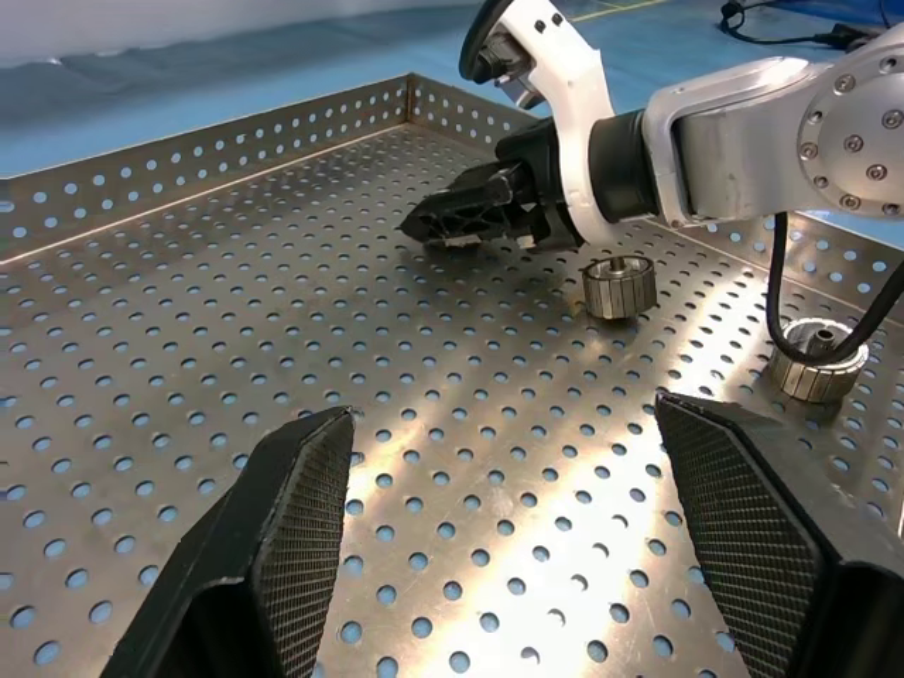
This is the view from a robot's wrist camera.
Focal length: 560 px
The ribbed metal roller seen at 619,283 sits 26.6 cm from the camera.
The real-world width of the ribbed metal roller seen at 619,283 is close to 3.4 cm.
